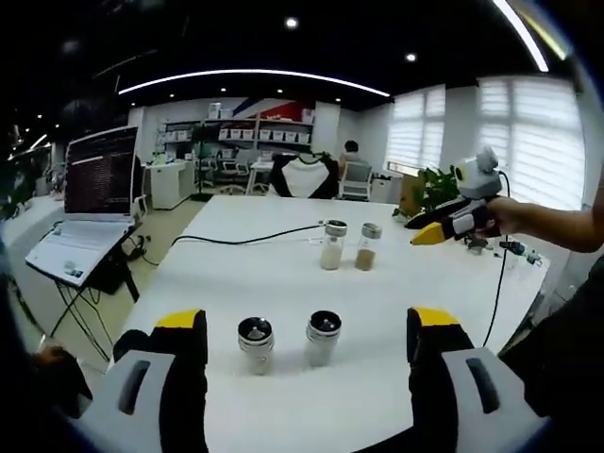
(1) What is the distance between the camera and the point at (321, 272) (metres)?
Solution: 0.504 metres
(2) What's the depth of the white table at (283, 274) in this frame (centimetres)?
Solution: 47.6 centimetres
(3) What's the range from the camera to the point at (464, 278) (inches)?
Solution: 19.5 inches
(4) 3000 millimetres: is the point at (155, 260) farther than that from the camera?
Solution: No
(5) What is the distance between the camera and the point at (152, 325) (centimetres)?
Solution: 24.3 centimetres
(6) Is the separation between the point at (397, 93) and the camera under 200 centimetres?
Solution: No
